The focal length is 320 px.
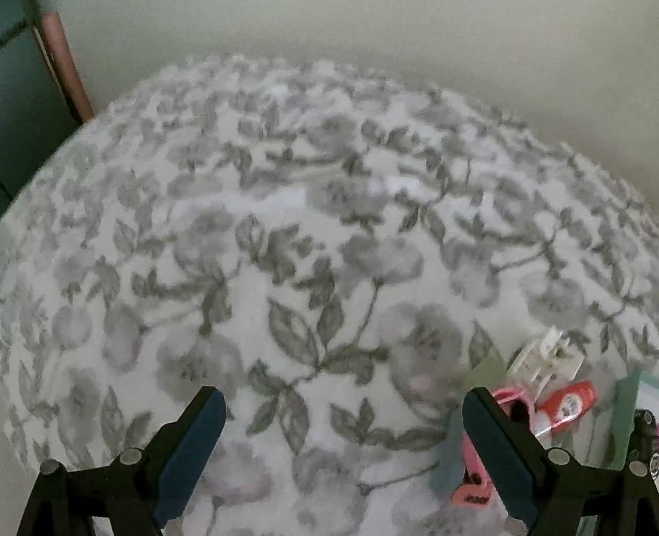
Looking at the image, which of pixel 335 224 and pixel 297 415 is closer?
pixel 297 415

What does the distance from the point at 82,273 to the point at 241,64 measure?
0.450 metres

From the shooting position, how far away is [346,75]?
0.432 m

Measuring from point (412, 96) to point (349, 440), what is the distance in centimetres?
41.9

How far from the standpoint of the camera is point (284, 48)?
0.498 m

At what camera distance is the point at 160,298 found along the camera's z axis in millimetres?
243

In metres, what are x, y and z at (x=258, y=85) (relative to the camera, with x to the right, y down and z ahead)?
(-0.110, -0.284, 0.429)

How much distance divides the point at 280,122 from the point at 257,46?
314 mm

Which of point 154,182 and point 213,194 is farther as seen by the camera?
point 154,182

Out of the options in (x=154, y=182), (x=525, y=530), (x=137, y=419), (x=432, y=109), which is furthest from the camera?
(x=432, y=109)

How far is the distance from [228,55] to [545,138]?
591mm

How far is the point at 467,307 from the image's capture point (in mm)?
227

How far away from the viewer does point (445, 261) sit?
249 mm

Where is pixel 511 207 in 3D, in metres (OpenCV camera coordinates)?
(0.179, -0.064, 0.278)

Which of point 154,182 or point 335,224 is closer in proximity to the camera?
point 335,224

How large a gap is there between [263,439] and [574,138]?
21.73 inches

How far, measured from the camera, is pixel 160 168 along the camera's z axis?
13.24 inches

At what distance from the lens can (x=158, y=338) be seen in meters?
0.224

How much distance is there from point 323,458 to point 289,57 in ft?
1.961

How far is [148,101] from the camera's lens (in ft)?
1.494

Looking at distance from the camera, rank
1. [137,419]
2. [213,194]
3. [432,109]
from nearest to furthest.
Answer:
1. [137,419]
2. [213,194]
3. [432,109]

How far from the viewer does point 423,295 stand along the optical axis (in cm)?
23.4

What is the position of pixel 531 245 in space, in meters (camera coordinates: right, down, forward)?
(0.186, -0.026, 0.254)
